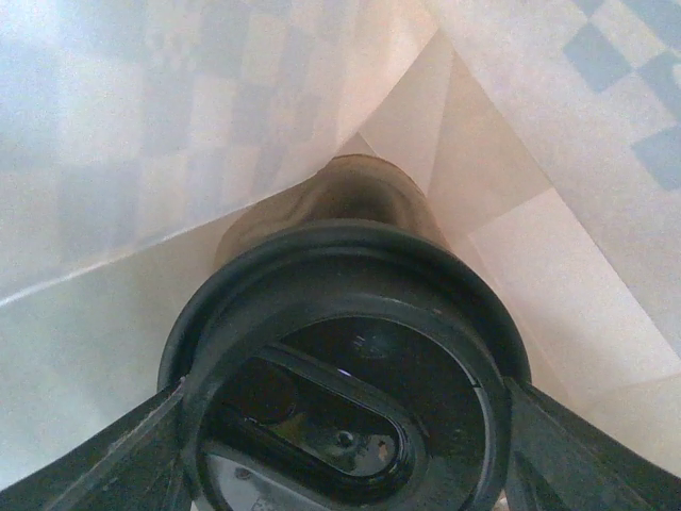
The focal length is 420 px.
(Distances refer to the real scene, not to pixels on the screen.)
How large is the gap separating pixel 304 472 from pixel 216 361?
34 millimetres

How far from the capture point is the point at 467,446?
89mm

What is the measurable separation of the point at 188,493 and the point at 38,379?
11.5 cm

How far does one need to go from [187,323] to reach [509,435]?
0.246 ft

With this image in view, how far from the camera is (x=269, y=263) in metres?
0.092

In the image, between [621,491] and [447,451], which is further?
[447,451]

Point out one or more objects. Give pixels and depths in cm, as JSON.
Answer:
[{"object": "round black lid", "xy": [341, 351], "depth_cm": 8.7}]

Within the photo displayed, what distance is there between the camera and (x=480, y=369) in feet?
0.276

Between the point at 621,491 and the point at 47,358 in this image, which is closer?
the point at 621,491

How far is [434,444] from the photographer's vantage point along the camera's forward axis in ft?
0.296

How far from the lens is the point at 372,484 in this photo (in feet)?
0.310

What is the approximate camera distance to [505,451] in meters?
0.089

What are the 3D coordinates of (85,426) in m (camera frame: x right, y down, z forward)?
(-0.102, 0.069, 0.167)

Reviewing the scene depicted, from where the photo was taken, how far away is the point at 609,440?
0.214ft

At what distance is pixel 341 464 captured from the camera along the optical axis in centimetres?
9.5

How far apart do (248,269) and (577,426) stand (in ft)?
0.227

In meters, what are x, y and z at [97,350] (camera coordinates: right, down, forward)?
(-0.102, 0.040, 0.177)
